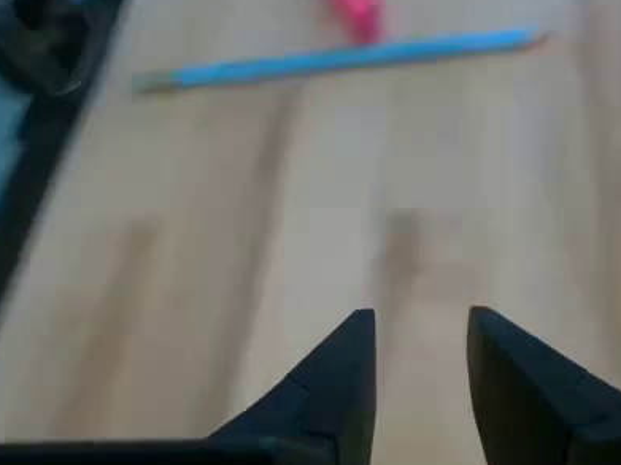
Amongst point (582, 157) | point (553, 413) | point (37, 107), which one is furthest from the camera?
point (37, 107)

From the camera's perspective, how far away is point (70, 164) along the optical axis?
0.753 feet

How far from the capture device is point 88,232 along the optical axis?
0.215 metres

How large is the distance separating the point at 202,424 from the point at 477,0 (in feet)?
0.715

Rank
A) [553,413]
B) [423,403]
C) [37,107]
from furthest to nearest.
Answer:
[37,107]
[423,403]
[553,413]

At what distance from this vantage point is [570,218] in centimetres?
18.9

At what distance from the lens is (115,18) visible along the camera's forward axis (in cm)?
26.0

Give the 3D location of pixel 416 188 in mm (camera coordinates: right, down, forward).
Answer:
(43, -18, 203)

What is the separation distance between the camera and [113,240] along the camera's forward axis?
0.696 ft

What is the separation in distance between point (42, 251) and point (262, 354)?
0.326ft

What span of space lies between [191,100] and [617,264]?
0.188 metres

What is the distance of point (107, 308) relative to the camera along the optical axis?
201mm

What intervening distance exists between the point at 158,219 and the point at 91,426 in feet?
0.258

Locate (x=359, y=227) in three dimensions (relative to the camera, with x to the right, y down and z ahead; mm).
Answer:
(20, -2, 200)

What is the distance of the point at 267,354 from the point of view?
18.5 centimetres

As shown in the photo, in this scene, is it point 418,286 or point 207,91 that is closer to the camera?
point 418,286

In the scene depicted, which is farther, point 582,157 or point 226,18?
point 226,18

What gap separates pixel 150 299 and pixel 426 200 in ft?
0.367

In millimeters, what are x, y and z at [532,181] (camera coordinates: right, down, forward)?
(89, -20, 197)

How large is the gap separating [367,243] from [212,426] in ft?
0.278

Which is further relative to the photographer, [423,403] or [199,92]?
[199,92]

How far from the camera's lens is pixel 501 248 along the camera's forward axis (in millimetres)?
188

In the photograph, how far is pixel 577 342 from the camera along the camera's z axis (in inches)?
6.71
